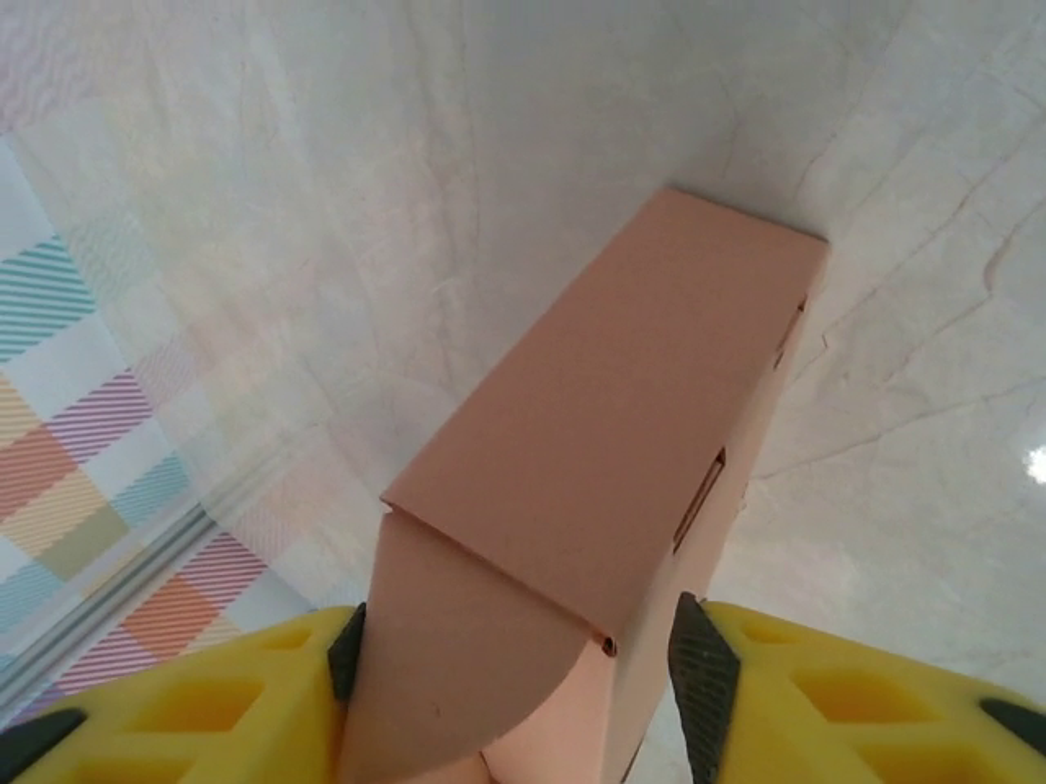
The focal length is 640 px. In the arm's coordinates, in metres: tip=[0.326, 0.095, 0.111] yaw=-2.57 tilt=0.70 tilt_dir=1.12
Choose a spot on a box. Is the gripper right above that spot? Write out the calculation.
Box: pixel (572, 498)
Spot straight below the gripper: (777, 283)
Error right in the image ≈ -0.003 m
Error up in the image ≈ 0.012 m, after correcting for the viewing angle (in raw pixels, the point is below the landing spot)
Image right, in the arm's axes = (cos(yaw), sin(yaw)) = (cos(-2.57), sin(-2.57)) = (-0.841, -0.541)
Image up, in the arm's axes = (-sin(yaw), cos(yaw)) = (0.541, -0.841)
Move = error right × image right + error up × image up = -0.003 × (-0.841, -0.541) + 0.012 × (0.541, -0.841) = (0.009, -0.008) m
Target = tip + move = (0.326, 0.095) + (0.009, -0.008) = (0.335, 0.087) m
Length of the move = √(0.009² + (-0.008)²) = 0.012 m
Lined up (within 0.02 m)? 0.012 < 0.02, so yes
